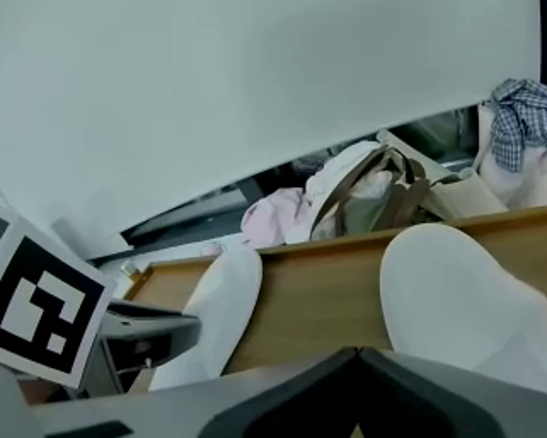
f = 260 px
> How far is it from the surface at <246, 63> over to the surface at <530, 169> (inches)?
It's about 26.1 inches.
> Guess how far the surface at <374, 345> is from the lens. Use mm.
It's roughly 177 millimeters from the lens.
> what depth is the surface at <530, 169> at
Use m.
Close to 0.312 meters.
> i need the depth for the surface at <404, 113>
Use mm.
540 millimeters.
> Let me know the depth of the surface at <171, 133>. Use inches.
Looks like 30.4 inches.
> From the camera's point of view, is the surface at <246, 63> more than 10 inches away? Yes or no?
Yes.
